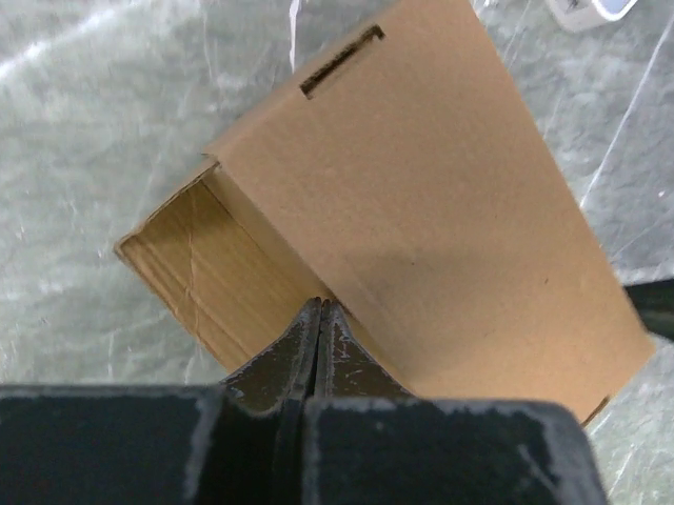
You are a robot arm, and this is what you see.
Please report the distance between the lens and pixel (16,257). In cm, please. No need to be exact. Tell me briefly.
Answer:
From the lens, pixel (16,257) is about 16 centimeters away.
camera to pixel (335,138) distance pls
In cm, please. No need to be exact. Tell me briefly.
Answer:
The depth at pixel (335,138) is 13 centimeters.
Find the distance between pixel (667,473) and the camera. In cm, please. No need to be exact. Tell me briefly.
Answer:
Pixel (667,473) has a depth from the camera of 30 centimeters.
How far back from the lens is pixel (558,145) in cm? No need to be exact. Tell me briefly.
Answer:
The camera is separated from pixel (558,145) by 22 centimeters.
